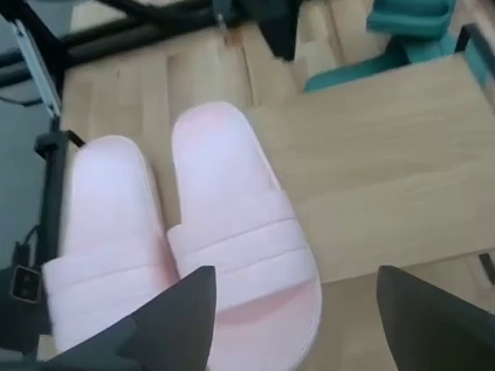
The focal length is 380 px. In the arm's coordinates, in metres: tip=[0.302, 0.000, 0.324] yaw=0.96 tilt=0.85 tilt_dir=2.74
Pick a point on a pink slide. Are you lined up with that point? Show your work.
Pink slide: pixel (239, 233)
Going straight down, the gripper lands at: (347, 368)
Gap right in the picture ≈ -0.062 m
Gap up in the picture ≈ 0.076 m
Picture right, in the arm's axes = (cos(yaw), sin(yaw)) = (cos(0.96), sin(0.96)) = (0.574, 0.819)
Picture up, in the arm's axes = (-sin(yaw), cos(yaw)) = (-0.819, 0.574)
Move = gap right × picture right + gap up × picture up = -0.062 × (0.574, 0.819) + 0.076 × (-0.819, 0.574) = (-0.098, -0.007) m
New position = tip + move = (0.302, 0.000) + (-0.098, -0.007) = (0.204, -0.007) m
Distance to move = √((-0.098)² + (-0.007)²) = 0.098 m
Lined up (within 0.02 m)? 0.098 ≥ 0.02, so no
